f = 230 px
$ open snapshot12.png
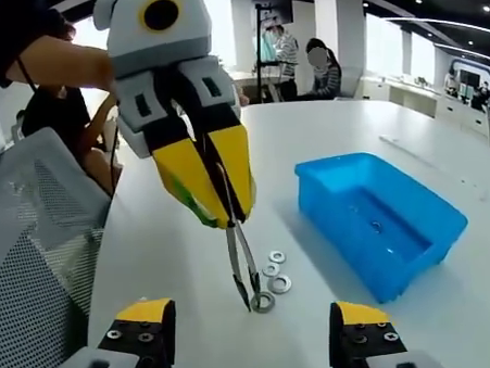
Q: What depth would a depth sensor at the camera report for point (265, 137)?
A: 50.0 centimeters
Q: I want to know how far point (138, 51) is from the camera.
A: 12.8 centimeters
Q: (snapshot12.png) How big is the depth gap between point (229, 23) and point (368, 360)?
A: 338.6 centimeters
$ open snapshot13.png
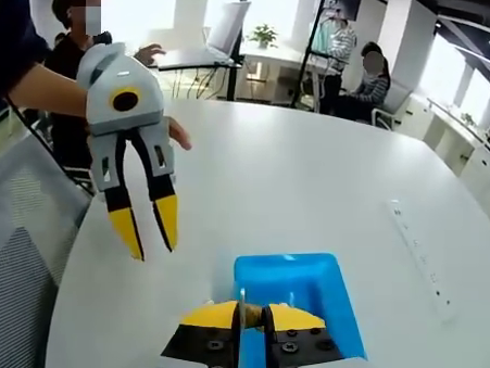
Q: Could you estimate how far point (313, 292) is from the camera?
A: 26.3 centimeters
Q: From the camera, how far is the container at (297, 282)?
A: 27.3 centimeters
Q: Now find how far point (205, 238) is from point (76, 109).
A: 25.3 centimeters
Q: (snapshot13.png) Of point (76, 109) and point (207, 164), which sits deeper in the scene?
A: point (207, 164)
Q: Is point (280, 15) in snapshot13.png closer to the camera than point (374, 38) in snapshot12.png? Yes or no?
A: yes
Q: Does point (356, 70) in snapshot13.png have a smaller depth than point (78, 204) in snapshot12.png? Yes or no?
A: no
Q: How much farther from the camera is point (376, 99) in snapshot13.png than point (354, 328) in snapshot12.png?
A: 171.1 centimeters
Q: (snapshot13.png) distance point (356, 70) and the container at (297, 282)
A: 307.2 centimeters
